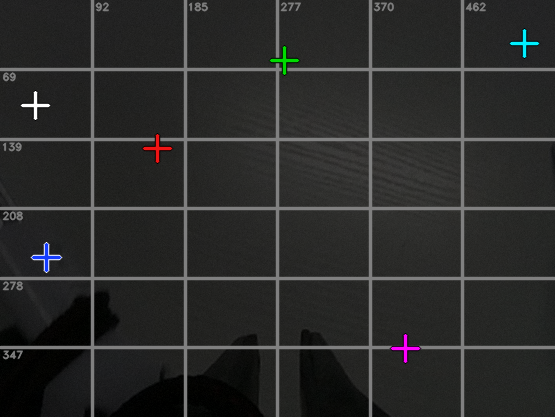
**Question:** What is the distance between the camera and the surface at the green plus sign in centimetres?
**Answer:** 32.8cm

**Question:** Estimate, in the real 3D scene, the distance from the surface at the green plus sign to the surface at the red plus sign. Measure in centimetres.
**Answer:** 8.0cm

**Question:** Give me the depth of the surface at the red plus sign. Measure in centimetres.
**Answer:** 31.4cm

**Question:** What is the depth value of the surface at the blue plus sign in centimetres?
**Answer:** 18.1cm

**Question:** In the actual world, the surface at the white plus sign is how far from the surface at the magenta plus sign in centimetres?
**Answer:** 22.2cm

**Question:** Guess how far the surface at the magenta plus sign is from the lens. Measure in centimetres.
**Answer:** 32.1cm

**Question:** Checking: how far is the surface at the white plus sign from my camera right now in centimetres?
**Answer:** 30.8cm

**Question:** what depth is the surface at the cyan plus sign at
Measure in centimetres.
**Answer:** 35.0cm

